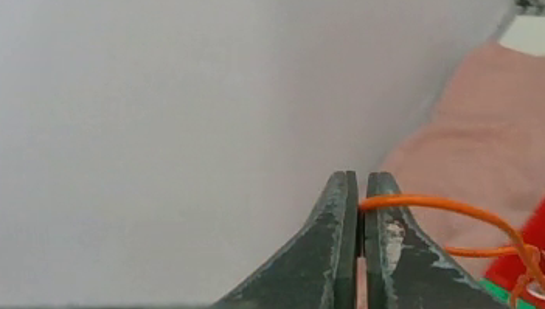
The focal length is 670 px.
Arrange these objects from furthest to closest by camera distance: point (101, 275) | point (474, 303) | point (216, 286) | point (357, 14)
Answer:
point (357, 14), point (216, 286), point (101, 275), point (474, 303)

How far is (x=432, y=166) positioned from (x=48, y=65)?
1.523 ft

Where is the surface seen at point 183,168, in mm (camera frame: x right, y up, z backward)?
(-91, -13, -743)

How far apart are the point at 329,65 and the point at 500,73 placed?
250mm

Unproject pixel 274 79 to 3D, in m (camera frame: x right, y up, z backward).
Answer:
(0.004, 0.088, -0.793)

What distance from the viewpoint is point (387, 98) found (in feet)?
3.00

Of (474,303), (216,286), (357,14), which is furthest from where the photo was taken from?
(357,14)

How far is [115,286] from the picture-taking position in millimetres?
721

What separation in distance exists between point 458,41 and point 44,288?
652mm

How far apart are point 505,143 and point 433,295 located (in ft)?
2.57

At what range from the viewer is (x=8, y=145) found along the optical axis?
0.63 meters

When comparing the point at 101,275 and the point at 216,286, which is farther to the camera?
the point at 216,286

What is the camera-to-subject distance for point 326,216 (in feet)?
0.38

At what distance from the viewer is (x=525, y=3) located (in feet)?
3.46

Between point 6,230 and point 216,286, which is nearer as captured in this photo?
point 6,230

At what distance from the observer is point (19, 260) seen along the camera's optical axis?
65.8 cm

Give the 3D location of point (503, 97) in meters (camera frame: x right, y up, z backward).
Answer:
(0.312, 0.077, -0.870)

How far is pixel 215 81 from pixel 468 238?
32.2 cm

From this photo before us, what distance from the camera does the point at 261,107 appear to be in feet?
2.59

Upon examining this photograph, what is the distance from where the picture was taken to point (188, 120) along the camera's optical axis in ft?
2.41

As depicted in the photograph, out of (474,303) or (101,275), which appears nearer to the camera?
(474,303)

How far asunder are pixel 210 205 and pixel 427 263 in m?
0.69

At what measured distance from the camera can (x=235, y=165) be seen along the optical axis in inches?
30.85
